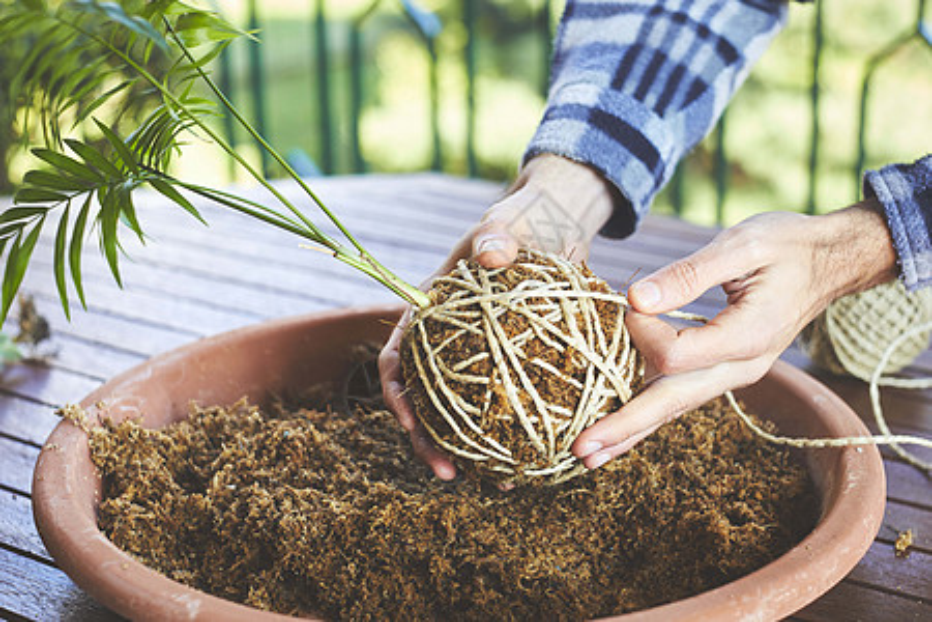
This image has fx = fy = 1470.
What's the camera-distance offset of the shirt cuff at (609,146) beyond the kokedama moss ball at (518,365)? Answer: Roughly 6.6 inches farther from the camera.
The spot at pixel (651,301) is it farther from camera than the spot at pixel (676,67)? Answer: nope
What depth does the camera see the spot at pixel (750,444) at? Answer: 32.5 inches, roughly.
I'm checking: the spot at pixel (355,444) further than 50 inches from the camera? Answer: nope
